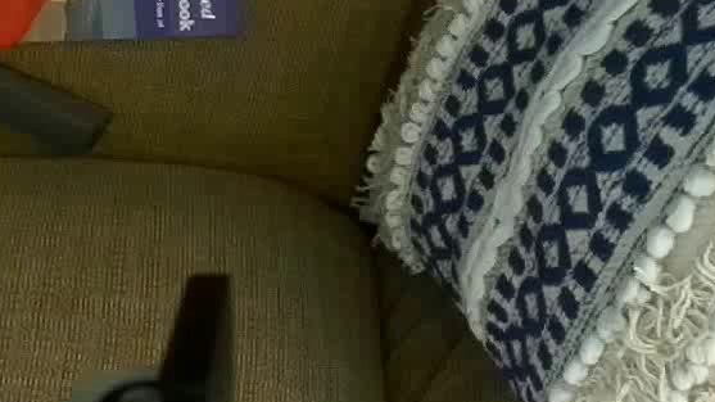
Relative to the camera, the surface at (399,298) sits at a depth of 0.85m.
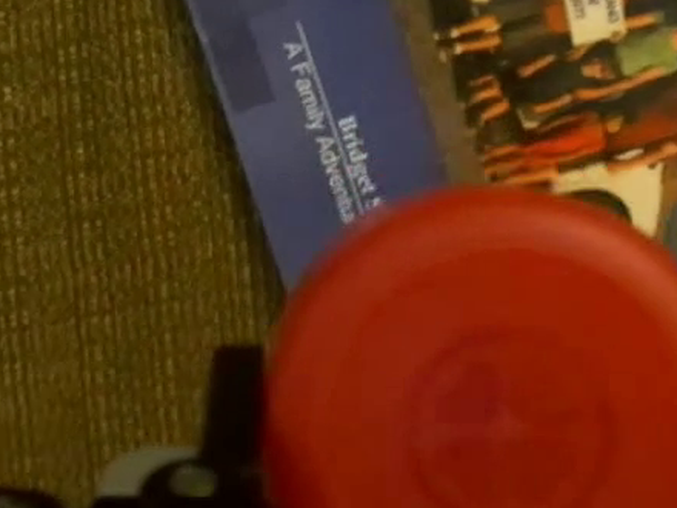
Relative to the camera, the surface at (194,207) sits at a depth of 0.32m.
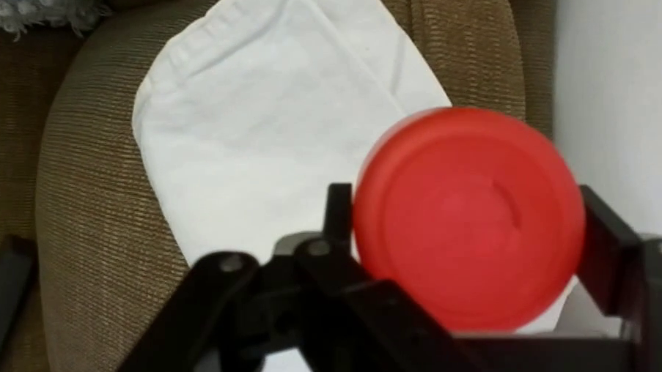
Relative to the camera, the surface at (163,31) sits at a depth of 0.42m.
